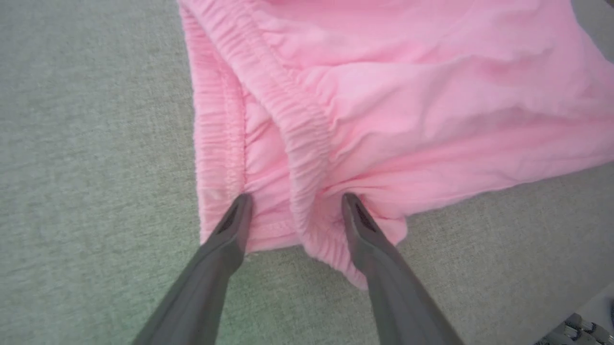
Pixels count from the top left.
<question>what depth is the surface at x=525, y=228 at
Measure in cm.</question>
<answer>about 13.8 centimetres</answer>
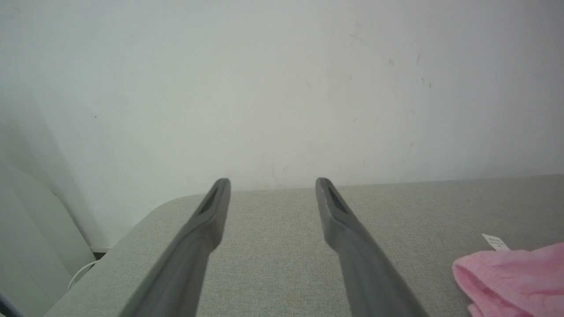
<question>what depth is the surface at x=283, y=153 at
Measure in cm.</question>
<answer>about 64.0 centimetres</answer>
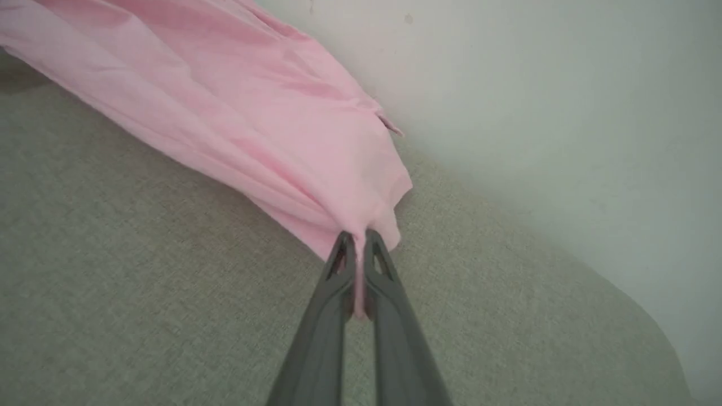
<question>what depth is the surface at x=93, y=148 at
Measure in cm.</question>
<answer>about 15.5 centimetres</answer>
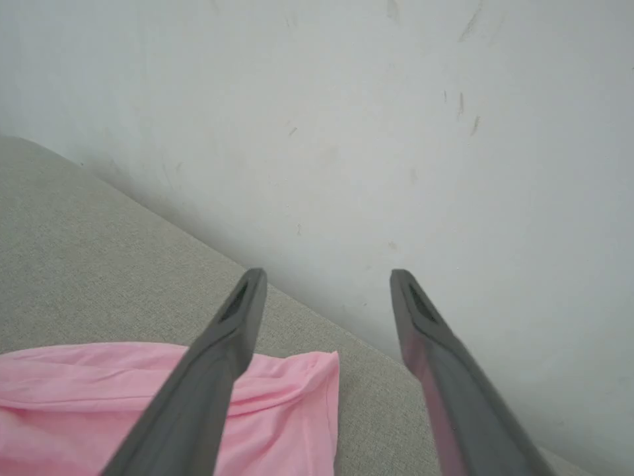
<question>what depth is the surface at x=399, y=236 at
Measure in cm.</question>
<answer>about 35.6 centimetres</answer>
